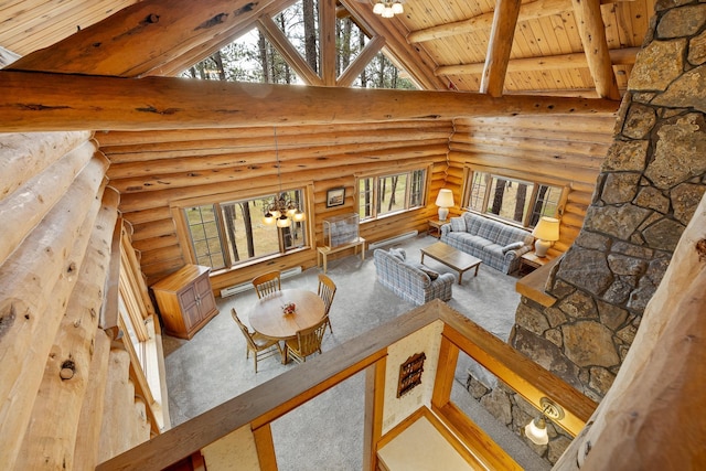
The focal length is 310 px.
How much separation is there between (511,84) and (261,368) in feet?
20.2

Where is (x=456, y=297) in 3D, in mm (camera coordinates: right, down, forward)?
(1837, 1100, 5469)

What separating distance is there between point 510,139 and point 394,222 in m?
3.03

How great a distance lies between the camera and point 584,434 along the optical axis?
2.24ft

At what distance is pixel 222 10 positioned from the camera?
4.64 ft

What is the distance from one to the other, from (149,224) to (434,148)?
6054 millimetres

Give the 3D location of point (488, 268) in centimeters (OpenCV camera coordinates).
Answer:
(282, 69, 641)

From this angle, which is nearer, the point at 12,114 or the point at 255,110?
the point at 12,114

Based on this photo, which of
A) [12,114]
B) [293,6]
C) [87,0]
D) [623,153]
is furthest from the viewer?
[293,6]

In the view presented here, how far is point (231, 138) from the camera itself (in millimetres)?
4699

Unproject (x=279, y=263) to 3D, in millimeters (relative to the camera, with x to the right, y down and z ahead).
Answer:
(-1421, 534, 5949)

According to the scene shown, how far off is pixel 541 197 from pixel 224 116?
655 cm

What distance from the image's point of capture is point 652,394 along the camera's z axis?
0.36 m

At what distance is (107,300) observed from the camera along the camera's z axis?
7.29 ft

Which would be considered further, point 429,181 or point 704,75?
point 429,181

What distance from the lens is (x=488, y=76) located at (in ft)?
9.62

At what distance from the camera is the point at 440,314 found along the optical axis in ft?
6.53

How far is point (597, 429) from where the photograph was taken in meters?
0.52

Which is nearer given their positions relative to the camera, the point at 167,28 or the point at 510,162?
the point at 167,28

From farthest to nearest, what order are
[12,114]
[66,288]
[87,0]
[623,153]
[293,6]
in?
[293,6] → [623,153] → [87,0] → [66,288] → [12,114]

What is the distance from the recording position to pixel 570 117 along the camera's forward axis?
5.35 meters

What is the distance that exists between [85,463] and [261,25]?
4.48 meters

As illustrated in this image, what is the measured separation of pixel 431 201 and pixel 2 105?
25.0 ft
